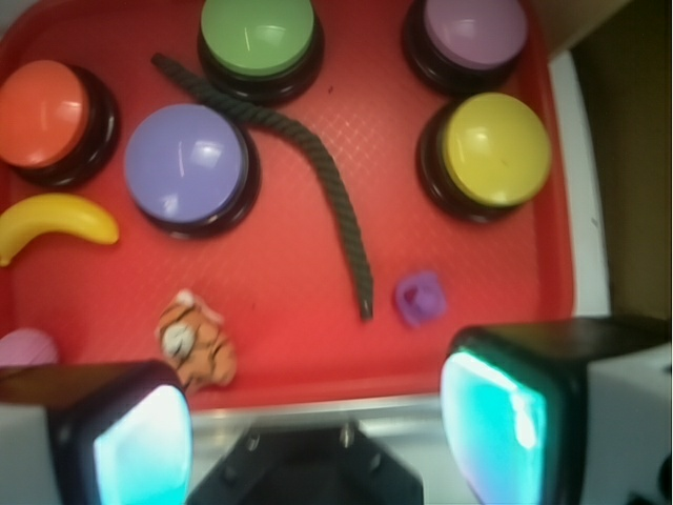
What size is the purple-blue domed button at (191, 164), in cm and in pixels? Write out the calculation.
Actual size ≈ 7.5 cm
Edges: (125, 164), (247, 164)
Apparent size = 247 − 125 = 122 px
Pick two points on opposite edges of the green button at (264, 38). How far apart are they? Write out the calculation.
Actual size ≈ 6.8 cm
Edges: (204, 38), (310, 38)
Apparent size = 310 − 204 = 106 px
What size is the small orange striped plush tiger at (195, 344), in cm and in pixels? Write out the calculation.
Actual size ≈ 6.0 cm
Edges: (175, 296), (212, 383)
Apparent size = √((212 − 175)² + (383 − 296)²) = 95 px
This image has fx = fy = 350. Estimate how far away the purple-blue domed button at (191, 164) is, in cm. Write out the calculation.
Depth = focal length × actual size / apparent size = 350 × 7.5 / 122 = 21.5 cm
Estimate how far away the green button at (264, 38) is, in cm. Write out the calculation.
Depth = focal length × actual size / apparent size = 350 × 6.8 / 106 = 22.5 cm
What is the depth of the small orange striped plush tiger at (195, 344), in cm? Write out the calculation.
Depth = focal length × actual size / apparent size = 350 × 6.0 / 95 = 22.1 cm
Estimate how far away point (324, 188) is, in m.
0.248
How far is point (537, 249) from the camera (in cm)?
25.1
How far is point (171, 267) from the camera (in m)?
0.240
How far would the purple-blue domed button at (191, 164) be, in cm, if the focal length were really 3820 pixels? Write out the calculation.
Depth = focal length × actual size / apparent size = 3820 × 7.5 / 122 = 234.8 cm
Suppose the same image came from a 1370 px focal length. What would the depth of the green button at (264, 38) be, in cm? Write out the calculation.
Depth = focal length × actual size / apparent size = 1370 × 6.8 / 106 = 87.9 cm
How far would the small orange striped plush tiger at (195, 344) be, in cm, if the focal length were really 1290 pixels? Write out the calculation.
Depth = focal length × actual size / apparent size = 1290 × 6.0 / 95 = 81.5 cm
